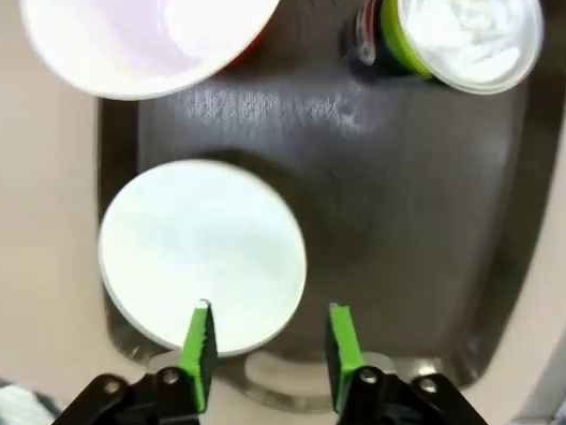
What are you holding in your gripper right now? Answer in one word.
Nothing
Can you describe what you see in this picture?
Your open gripper with green-tipped fingers is above a dark metal tray holding a round white dish, a larger white bowl-like item at the upper left, and a dark and green container with a whitish top at the upper right.
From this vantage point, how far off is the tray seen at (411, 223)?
244 mm
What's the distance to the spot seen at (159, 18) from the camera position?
202 mm
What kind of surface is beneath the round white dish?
A dark metal tray
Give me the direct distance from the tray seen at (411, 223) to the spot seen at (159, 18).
201 mm
